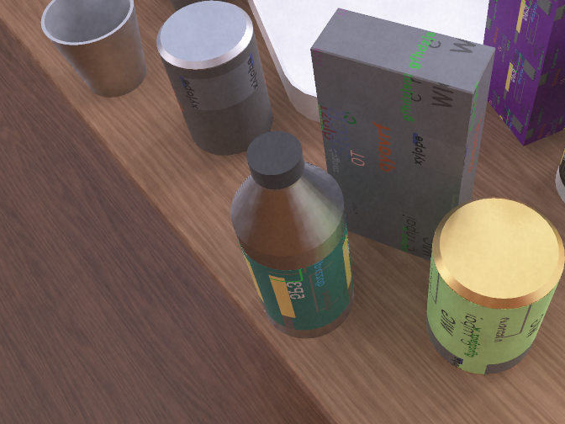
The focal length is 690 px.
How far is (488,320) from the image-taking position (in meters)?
0.382

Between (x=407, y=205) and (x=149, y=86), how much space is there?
0.304 metres

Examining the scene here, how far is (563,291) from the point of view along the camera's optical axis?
1.576 ft

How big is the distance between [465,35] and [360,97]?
0.923 feet

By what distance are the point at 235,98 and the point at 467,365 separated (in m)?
0.261

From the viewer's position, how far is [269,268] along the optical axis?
408mm

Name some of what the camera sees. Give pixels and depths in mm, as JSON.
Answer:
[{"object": "can", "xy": [491, 283], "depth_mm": 373}, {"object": "bottle", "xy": [294, 238], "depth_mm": 386}, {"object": "cup", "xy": [104, 55], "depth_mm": 597}]

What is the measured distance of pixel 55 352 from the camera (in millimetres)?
1329

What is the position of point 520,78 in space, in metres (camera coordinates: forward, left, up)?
(0.515, -0.182, 0.102)

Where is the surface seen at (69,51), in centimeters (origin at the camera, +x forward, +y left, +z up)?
(59.2, 18.0, 13.6)

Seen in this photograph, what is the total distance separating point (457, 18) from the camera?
0.642 meters

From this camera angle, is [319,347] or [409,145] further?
[319,347]

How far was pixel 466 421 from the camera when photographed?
441 millimetres

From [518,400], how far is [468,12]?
1.224ft

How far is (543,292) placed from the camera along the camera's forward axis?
1.208ft

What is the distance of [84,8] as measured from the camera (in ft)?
2.091
